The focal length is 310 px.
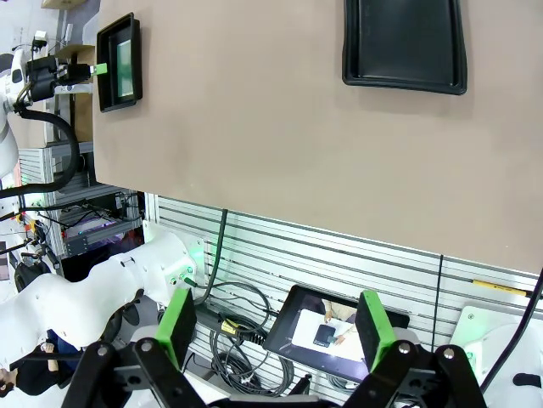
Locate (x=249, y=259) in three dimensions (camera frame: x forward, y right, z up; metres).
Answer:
(0.667, -0.047, -0.103)

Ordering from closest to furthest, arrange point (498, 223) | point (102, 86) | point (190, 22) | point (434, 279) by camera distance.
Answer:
point (498, 223) → point (190, 22) → point (434, 279) → point (102, 86)

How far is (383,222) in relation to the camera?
36.2 cm

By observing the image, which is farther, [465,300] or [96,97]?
[96,97]

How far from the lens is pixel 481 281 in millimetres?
422

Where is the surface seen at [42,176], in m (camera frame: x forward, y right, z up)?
(1.273, -1.199, 0.192)

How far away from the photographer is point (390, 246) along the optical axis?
49.9 cm

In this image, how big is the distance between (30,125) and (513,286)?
203.3 centimetres

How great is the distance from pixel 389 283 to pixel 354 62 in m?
0.381

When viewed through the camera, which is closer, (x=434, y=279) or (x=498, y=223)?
(x=498, y=223)

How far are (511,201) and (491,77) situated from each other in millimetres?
142

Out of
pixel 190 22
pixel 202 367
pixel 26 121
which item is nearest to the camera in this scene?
pixel 190 22

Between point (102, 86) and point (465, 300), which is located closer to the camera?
point (465, 300)

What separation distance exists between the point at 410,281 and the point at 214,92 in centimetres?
45.9

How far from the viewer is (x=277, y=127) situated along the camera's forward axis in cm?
40.5

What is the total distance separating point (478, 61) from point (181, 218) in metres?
0.700

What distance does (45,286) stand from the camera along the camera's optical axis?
0.477 metres

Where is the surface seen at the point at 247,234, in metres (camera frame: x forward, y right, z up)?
(0.654, -0.051, -0.046)

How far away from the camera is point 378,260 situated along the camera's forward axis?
515 millimetres

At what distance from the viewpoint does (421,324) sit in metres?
0.495

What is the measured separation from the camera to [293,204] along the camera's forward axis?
1.378 ft

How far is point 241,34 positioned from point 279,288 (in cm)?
49.7

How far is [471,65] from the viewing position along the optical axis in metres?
0.260
